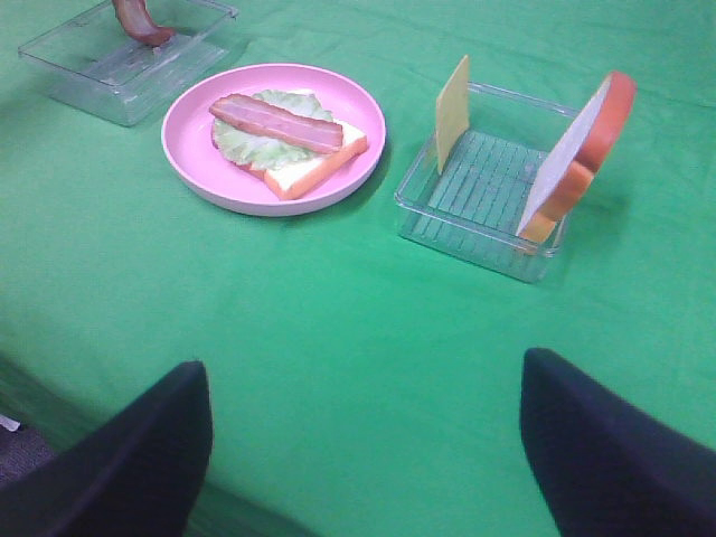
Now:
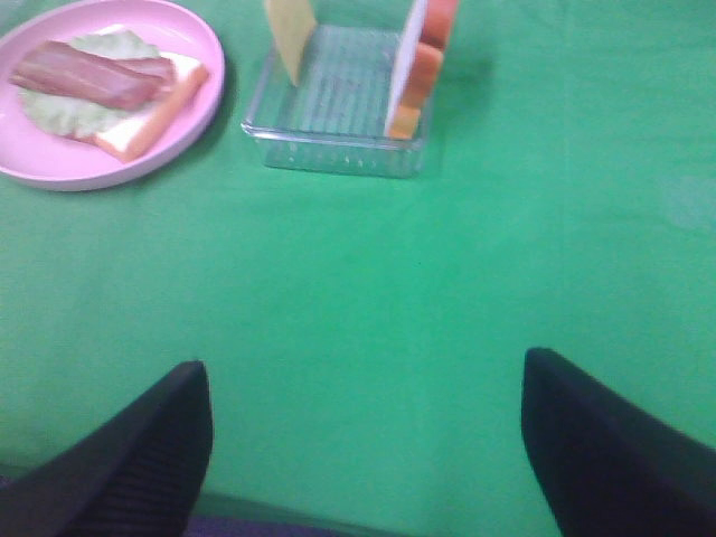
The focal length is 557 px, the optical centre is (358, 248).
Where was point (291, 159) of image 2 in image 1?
[423, 235]
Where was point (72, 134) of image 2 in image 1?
[247, 165]
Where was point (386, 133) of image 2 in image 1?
[519, 235]
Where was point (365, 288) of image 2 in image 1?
[467, 369]
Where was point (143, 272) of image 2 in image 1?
[273, 295]
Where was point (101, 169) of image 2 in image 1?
[261, 200]
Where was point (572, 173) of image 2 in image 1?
[691, 323]
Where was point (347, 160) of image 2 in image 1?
[475, 251]
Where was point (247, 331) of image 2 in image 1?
[350, 375]
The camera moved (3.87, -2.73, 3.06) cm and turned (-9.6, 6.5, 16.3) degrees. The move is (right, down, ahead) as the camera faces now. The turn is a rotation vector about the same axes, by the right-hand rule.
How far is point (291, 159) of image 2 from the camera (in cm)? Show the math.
Match in image 1: (423, 235)
Lens distortion: small
Without the rotation = (423, 235) rotated by (9.6, -6.5, -16.3) degrees = (341, 133)
Parallax in x = 341 − 291 = 50 px
Pixels from centre = 341 − 358 = -17 px
Depth = (focal length × move right − pixels from centre × move ahead) / parallax = (557 × 3.87 − (-17) × 3.06) / 50 = (2155.59 − (-52.02)) / 50 = 2207.61 / 50 = 44.2 cm
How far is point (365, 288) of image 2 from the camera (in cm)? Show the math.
Match in image 1: (467, 369)
Lens distortion: small
Without the rotation = (467, 369) rotated by (9.6, -6.5, -16.3) degrees = (417, 249)
Parallax in x = 417 − 365 = 52 px
Pixels from centre = 417 − 358 = 59 px
Depth = (focal length × move right − pixels from centre × move ahead) / parallax = (557 × 3.87 − 59 × 3.06) / 52 = (2155.59 − 180.54) / 52 = 1975.05 / 52 = 38.0 cm
